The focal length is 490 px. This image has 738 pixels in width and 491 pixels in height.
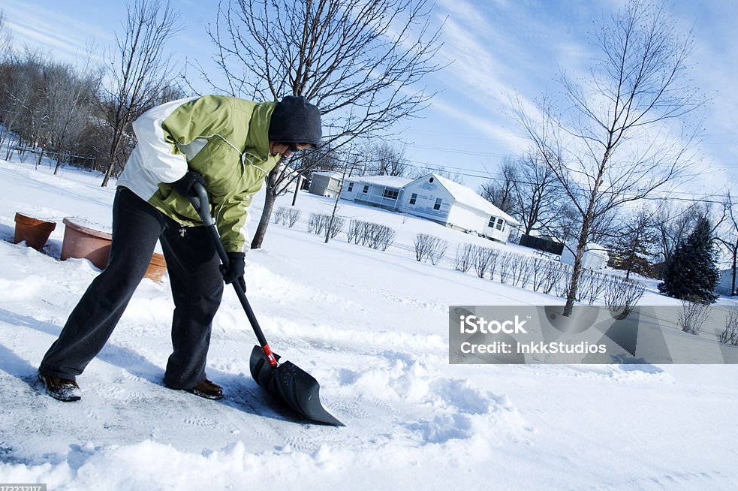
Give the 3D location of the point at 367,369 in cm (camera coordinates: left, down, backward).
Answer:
(1, 94, -372)

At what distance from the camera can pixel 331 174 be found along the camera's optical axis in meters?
56.1

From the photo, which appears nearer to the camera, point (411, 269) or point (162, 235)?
point (162, 235)

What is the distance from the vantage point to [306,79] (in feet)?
26.3

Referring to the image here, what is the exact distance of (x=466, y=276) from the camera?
50.0 ft

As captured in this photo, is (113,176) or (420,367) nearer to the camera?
(420,367)

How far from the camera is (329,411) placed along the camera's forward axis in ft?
9.75

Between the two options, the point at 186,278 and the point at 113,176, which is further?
the point at 113,176

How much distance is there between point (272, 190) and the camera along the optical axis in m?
8.84

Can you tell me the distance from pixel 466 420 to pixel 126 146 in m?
27.1

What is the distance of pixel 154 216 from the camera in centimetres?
240

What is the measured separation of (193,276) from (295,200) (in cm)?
3501

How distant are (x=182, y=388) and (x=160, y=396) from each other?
139 mm

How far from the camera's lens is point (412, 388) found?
11.6 feet

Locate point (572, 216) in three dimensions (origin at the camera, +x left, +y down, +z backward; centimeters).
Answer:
(-405, -57, -978)

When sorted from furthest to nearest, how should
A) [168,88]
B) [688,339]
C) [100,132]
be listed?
[100,132], [168,88], [688,339]

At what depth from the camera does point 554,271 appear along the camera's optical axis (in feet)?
49.3

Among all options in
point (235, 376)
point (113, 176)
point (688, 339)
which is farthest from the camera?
point (113, 176)

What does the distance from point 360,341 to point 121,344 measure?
94.1 inches

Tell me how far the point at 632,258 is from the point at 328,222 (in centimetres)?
2819

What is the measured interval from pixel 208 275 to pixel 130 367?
0.78 metres

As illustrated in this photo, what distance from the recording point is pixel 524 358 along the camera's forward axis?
5.51m

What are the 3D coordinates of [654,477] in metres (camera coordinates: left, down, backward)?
(-1.67, 1.35, -2.85)
